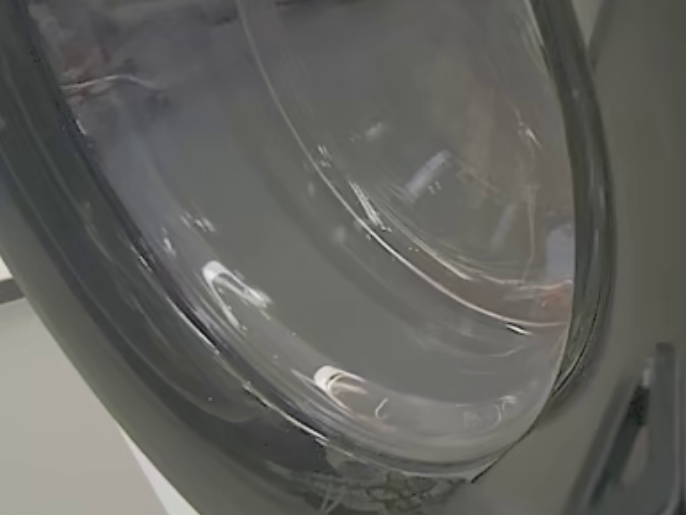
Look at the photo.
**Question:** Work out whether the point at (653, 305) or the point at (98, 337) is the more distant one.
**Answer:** point at (98, 337)

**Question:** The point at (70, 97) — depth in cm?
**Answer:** 40.4

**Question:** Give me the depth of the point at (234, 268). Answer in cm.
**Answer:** 39.6

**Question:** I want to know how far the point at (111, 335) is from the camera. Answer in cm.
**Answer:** 42.0

